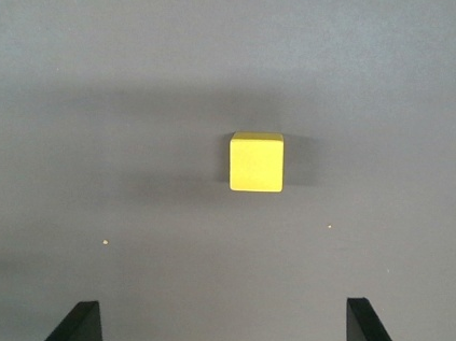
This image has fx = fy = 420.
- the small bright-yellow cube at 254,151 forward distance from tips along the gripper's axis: 9 in
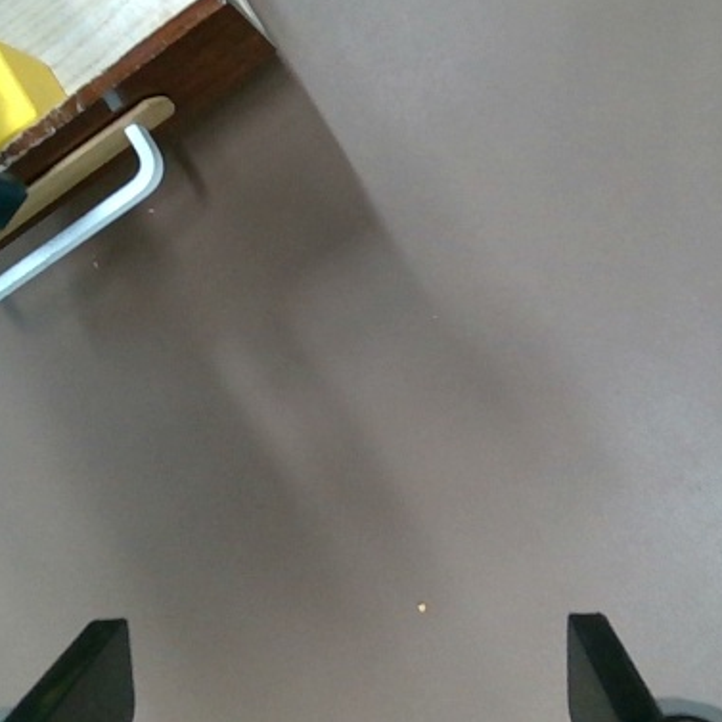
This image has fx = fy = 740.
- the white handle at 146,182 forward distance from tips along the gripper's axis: 9 in
